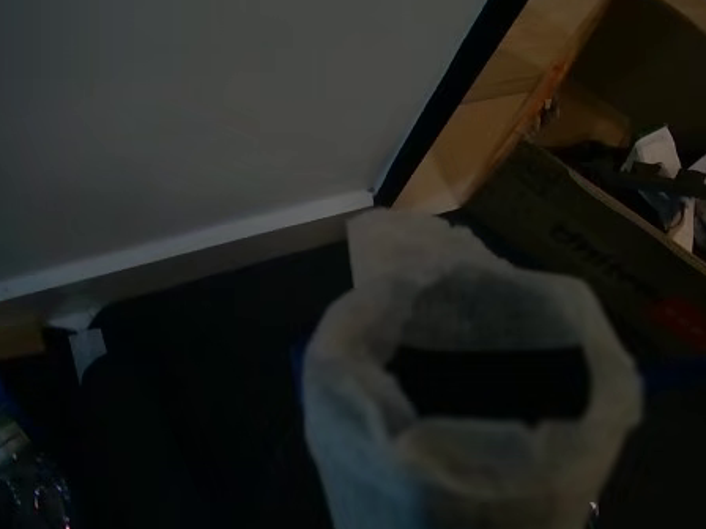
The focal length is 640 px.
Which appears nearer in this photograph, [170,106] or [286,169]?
[170,106]

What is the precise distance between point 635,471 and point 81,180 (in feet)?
2.030

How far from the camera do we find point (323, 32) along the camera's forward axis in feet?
1.247

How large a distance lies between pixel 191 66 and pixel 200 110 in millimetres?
48

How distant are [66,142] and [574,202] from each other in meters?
0.470

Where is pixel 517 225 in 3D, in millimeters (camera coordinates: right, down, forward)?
(189, -44, 736)

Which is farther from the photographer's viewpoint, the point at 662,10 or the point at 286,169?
the point at 662,10

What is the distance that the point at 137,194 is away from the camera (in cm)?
48.2

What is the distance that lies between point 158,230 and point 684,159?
0.666 m

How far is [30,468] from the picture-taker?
531mm

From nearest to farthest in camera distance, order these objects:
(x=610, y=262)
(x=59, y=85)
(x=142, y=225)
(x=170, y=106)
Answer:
(x=59, y=85) < (x=170, y=106) < (x=142, y=225) < (x=610, y=262)

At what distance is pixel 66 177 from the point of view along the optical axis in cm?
42.4

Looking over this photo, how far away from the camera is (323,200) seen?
63.4cm

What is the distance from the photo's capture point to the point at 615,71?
0.821 meters

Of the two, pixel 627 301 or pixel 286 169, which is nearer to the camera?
pixel 286 169

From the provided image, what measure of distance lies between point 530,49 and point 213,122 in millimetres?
617

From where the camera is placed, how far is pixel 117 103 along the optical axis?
0.369 metres

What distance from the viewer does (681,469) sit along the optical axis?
0.700 meters

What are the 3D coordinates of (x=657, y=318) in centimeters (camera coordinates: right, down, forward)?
(34.0, 6.1, 70.8)

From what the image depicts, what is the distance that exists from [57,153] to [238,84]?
11.8 centimetres

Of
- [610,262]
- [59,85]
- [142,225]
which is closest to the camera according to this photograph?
[59,85]

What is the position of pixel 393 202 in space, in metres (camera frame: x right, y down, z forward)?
(0.042, -0.065, 0.673)

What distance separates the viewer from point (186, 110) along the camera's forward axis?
40.3 cm
